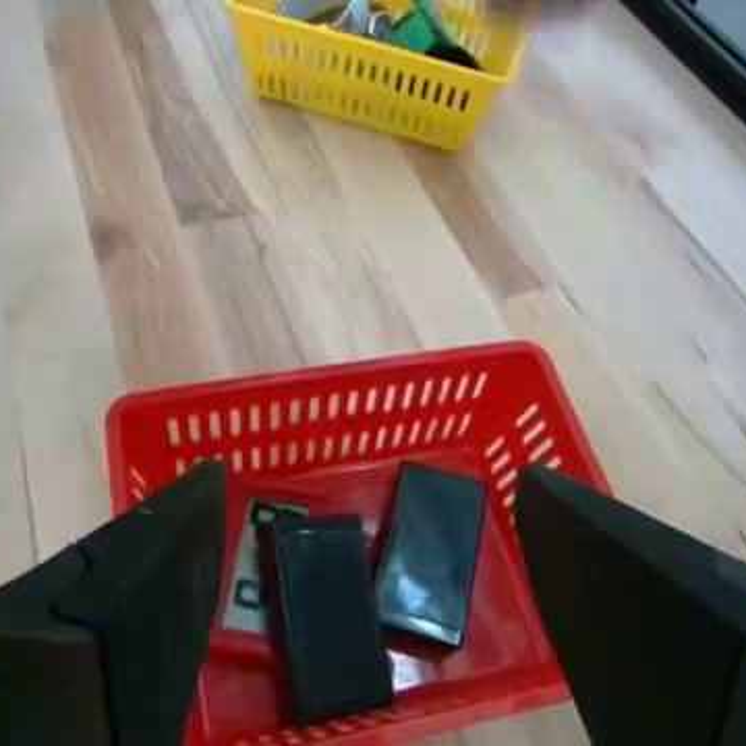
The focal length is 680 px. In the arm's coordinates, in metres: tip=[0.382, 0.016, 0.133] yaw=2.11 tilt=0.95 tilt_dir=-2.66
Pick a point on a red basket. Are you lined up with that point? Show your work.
Red basket: pixel (316, 432)
Spot straight below the gripper: (318, 654)
Error right in the picture ≈ 0.000 m
Error up in the picture ≈ 0.077 m
Picture right, in the arm's axes = (cos(yaw), sin(yaw)) = (cos(2.11), sin(2.11)) = (-0.513, 0.858)
Picture up, in the arm's axes = (-sin(yaw), cos(yaw)) = (-0.858, -0.513)
Move = error right · picture right + error up · picture up = 0.000 · (-0.513, 0.858) + 0.077 · (-0.858, -0.513) = (-0.066, -0.040) m
Goal = tip + move = (0.382, 0.016) + (-0.066, -0.040) = (0.316, -0.024) m
Distance to move = √((-0.066)² + (-0.040)²) = 0.077 m
Lined up (within 0.02 m)? 0.077 ≥ 0.02, so no
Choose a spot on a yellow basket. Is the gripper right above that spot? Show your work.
Yellow basket: pixel (330, 71)
Spot straight below the gripper: (318, 654)
Error right in the picture ≈ 0.007 m
Error up in the picture ≈ 0.290 m
Picture right, in the arm's axes = (cos(yaw), sin(yaw)) = (cos(2.11), sin(2.11)) = (-0.513, 0.858)
Picture up, in the arm's axes = (-sin(yaw), cos(yaw)) = (-0.858, -0.513)
Move = error right · picture right + error up · picture up = 0.007 · (-0.513, 0.858) + 0.290 · (-0.858, -0.513) = (-0.252, -0.143) m
Goal = tip + move = (0.382, 0.016) + (-0.252, -0.143) = (0.130, -0.127) m
Distance to move = √((-0.252)² + (-0.143)²) = 0.290 m
Lined up (within 0.02 m)? 0.290 ≥ 0.02, so no
